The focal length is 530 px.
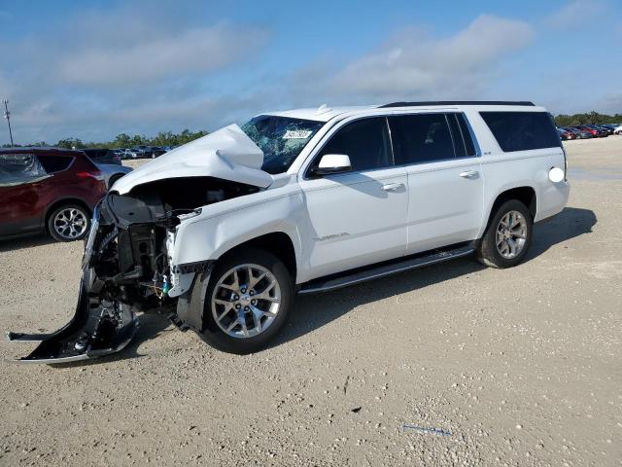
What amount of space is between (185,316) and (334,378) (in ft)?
4.00

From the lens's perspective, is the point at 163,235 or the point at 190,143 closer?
the point at 163,235

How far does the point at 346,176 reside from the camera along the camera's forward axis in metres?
4.68

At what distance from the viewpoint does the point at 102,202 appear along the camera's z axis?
15.0 ft

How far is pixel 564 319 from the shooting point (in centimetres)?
469

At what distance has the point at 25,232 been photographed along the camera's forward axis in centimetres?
853

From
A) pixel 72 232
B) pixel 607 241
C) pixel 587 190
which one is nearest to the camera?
pixel 607 241

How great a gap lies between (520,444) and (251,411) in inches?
64.8

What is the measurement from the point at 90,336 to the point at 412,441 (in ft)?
8.83

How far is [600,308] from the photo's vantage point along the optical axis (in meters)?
4.91

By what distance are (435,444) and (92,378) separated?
2.54 metres

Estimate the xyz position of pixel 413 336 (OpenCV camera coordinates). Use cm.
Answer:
(87, 87, 445)

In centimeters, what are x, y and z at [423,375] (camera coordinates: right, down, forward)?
(81, 102, 379)

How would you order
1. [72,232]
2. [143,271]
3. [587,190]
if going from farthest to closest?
[587,190], [72,232], [143,271]

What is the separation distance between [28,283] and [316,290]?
13.1 ft

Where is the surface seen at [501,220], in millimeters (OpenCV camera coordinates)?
(2175, -150, 6012)

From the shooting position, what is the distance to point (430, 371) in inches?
151

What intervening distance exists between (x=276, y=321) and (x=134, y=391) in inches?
47.4

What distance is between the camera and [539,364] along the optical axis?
3.88 meters

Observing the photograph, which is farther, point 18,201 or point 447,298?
point 18,201

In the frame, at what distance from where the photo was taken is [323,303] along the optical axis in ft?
17.4

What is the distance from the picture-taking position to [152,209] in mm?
4027

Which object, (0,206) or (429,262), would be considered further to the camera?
(0,206)
